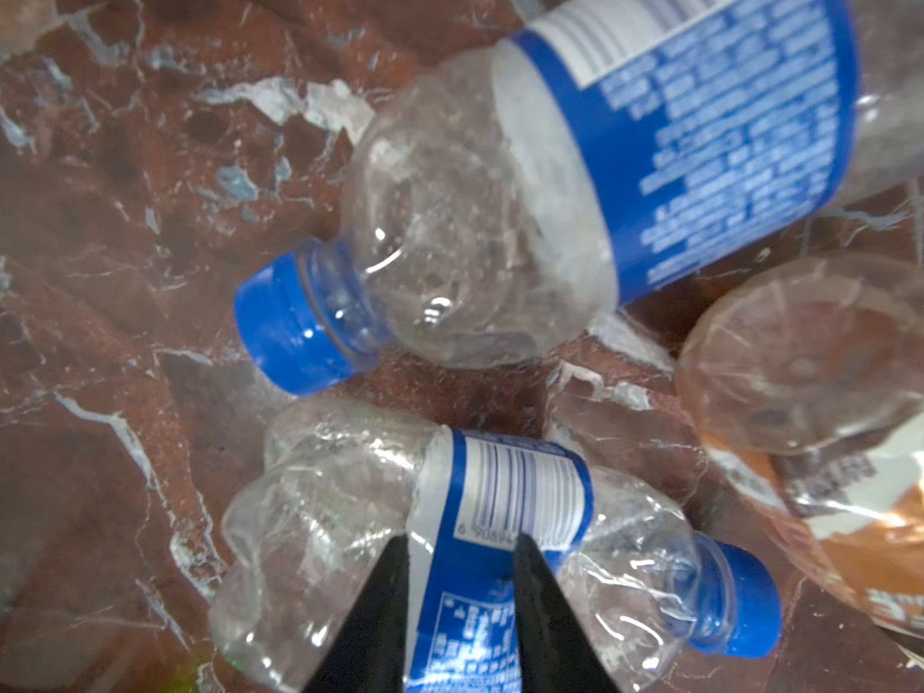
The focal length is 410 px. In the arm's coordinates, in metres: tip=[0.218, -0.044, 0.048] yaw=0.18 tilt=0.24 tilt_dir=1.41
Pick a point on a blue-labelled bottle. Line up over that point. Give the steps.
Blue-labelled bottle: at (692, 105)
Spot straight below the gripper: (456, 565)
Error right in the image ≈ 0.034 m
Error up in the image ≈ 0.088 m
Image right, in the arm's axes = (cos(yaw), sin(yaw)) = (cos(0.18), sin(0.18)) = (0.984, 0.179)
Image up, in the arm's axes = (-sin(yaw), cos(yaw)) = (-0.179, 0.984)
Move = error right × image right + error up × image up = 0.034 × (0.984, 0.179) + 0.088 × (-0.179, 0.984) = (0.018, 0.093) m
Goal = tip + move = (0.218, -0.044) + (0.018, 0.093) = (0.236, 0.049) m
Distance to move = √(0.018² + 0.093²) = 0.095 m
Lined up before the move (within 0.02 m)? 0.095 ≥ 0.02, so no
